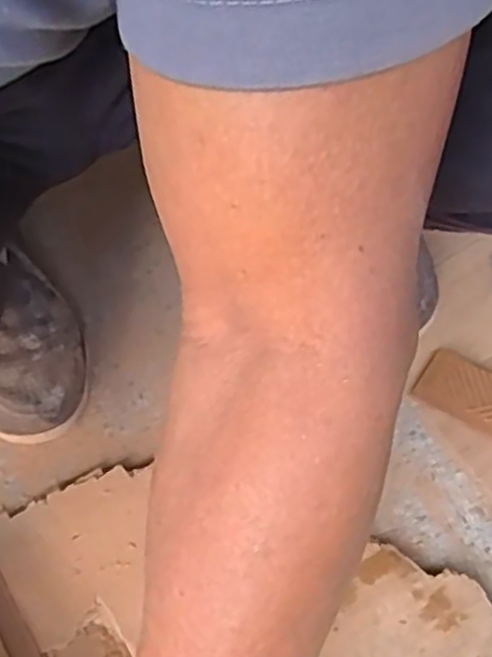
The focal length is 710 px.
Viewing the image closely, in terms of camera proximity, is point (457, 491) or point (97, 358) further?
point (97, 358)

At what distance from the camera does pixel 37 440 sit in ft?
1.858

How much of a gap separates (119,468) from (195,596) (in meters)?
0.327

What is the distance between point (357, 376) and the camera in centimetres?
20.9

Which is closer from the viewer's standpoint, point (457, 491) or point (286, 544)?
point (286, 544)

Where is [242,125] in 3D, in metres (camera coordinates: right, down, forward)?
(0.000, -0.047, 0.180)

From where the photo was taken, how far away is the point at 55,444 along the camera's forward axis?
574 mm

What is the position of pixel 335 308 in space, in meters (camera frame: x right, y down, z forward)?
(0.026, -0.005, 0.202)

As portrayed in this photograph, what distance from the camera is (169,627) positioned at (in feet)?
0.766

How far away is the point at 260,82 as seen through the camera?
0.566ft

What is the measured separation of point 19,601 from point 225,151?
0.428 metres

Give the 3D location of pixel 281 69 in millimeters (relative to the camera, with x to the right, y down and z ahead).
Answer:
(9, -58, 170)

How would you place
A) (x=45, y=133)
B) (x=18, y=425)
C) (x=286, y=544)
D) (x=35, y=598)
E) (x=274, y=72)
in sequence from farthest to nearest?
(x=18, y=425) → (x=35, y=598) → (x=45, y=133) → (x=286, y=544) → (x=274, y=72)

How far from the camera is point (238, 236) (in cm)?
19.8

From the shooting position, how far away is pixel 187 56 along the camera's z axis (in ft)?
0.583

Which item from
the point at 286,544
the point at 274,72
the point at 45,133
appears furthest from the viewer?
the point at 45,133

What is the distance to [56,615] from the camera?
497 millimetres

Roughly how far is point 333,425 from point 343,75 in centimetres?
9.4

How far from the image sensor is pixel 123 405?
588 mm

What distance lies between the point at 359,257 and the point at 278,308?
0.027 meters

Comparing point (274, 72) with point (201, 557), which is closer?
point (274, 72)

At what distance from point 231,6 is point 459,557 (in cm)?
43.2

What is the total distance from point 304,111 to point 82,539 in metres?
0.421
